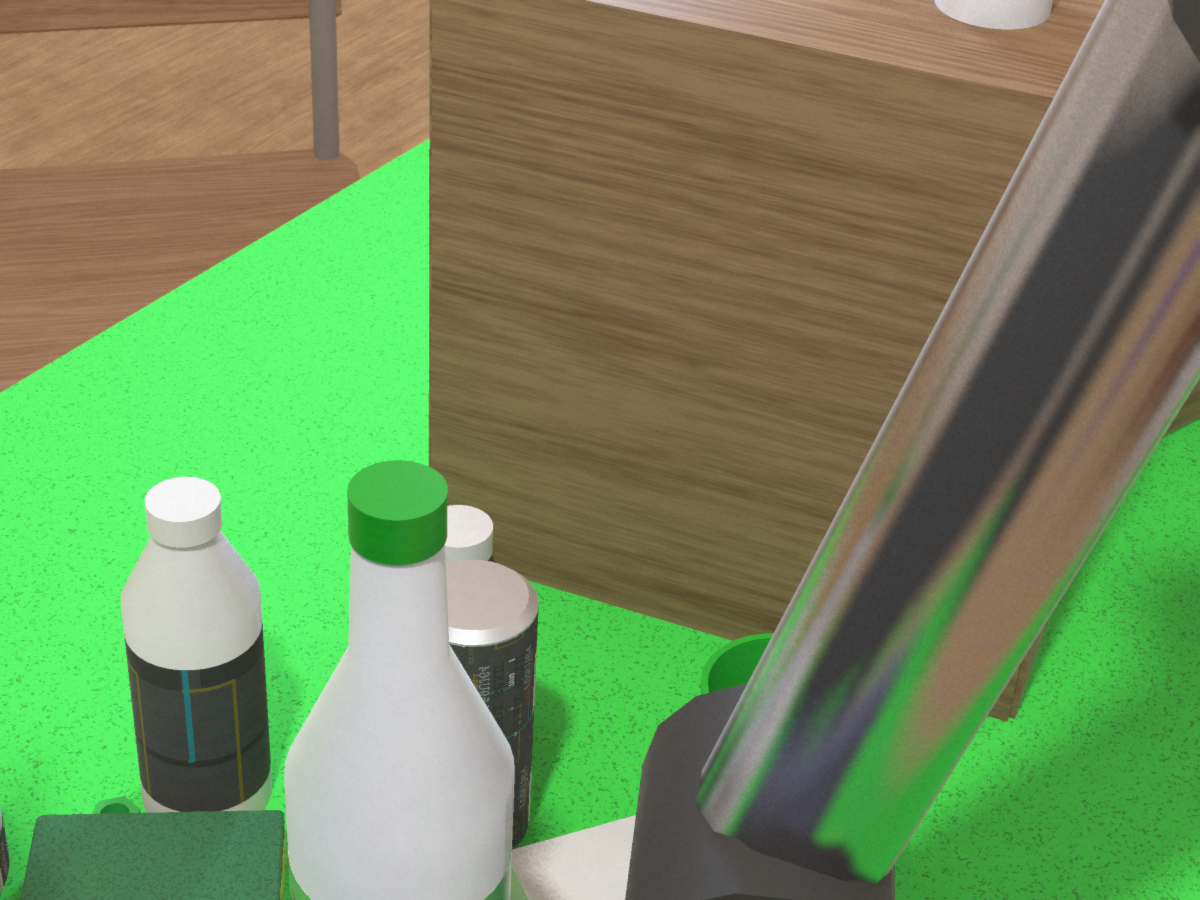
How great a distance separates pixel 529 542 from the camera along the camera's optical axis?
3.425 feet

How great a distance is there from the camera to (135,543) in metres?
1.067

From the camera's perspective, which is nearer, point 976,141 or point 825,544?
point 825,544

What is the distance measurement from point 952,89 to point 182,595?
37.1 cm

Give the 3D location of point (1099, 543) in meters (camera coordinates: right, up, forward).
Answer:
(0.268, -0.050, 1.108)

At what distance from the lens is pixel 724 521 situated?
38.95 inches

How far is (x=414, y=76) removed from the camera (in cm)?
345.8

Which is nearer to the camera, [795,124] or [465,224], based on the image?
[795,124]

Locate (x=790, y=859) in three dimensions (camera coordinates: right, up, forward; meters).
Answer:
(0.058, -0.125, 0.632)

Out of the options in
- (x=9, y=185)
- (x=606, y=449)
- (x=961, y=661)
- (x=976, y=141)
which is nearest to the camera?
(x=961, y=661)

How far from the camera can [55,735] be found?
95.0 centimetres

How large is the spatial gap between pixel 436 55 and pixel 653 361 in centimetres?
17.1

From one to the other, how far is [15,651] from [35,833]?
0.151m

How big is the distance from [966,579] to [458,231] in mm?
449

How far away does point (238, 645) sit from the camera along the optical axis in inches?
33.53

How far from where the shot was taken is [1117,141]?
49.3 centimetres

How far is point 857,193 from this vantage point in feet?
2.848
